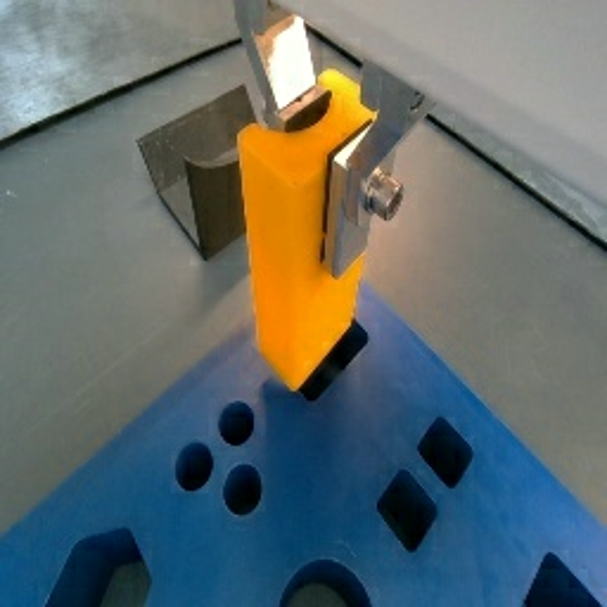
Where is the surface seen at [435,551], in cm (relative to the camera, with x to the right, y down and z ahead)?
(6.4, 8.5, 16.9)

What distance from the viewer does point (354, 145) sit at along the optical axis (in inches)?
4.72

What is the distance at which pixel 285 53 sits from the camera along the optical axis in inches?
4.74

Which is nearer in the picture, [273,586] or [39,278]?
[273,586]

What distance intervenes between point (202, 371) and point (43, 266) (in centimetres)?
19.2

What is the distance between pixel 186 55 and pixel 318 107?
0.410 m

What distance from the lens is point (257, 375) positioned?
20.9 centimetres

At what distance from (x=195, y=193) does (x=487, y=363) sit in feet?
0.779

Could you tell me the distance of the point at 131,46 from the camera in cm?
42.8

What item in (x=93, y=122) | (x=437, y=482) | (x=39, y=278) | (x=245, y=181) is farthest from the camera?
(x=93, y=122)

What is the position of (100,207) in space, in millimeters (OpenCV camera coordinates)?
(-181, -69, 342)

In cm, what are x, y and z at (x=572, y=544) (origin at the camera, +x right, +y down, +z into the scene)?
(12.9, 8.4, 17.2)

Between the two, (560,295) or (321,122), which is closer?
(321,122)

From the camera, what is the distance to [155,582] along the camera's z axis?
0.160m

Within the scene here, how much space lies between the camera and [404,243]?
0.333 metres

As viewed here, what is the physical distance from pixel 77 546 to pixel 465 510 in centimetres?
18.2

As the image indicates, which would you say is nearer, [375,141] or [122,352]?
[375,141]

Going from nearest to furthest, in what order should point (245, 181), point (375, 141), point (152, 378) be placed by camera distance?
point (375, 141) → point (245, 181) → point (152, 378)

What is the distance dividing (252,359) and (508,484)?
0.142m

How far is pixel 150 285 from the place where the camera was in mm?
301

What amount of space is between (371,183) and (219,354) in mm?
129

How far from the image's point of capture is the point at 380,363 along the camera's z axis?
0.215 meters

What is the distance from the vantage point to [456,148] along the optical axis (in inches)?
15.84
